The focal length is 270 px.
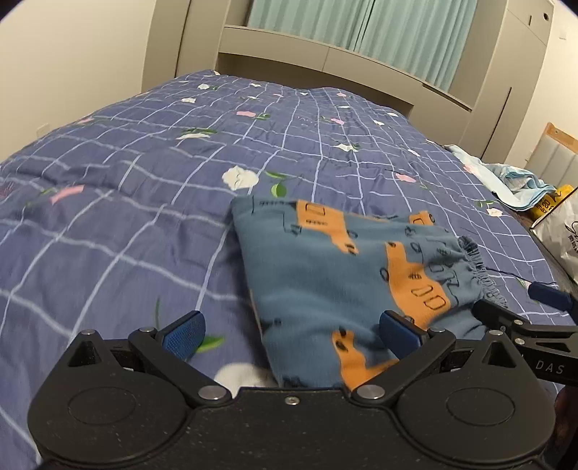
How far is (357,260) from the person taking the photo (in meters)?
0.173

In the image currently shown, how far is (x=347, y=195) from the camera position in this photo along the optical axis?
0.337 meters

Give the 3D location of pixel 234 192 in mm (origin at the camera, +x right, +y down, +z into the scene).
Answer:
(-60, -58, 267)

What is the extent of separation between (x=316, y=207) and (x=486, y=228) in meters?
0.367

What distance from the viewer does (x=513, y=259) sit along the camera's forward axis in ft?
1.102

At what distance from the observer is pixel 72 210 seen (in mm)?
183

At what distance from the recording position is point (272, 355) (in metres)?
0.130

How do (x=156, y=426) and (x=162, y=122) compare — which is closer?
(x=156, y=426)

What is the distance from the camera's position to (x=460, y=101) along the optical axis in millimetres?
1505

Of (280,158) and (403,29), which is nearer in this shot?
(280,158)

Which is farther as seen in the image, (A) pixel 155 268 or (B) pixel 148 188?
(B) pixel 148 188

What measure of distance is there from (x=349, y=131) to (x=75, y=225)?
2.055ft

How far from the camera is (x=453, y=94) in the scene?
1.737 meters

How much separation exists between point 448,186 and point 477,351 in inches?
20.92

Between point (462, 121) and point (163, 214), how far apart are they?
214.7 cm

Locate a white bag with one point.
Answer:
[560, 235]

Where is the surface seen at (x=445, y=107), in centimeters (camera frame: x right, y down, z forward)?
(110.7, -102.9, 153.2)

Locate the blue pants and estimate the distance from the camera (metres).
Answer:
(336,275), 0.164 metres

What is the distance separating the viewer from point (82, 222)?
0.584 ft
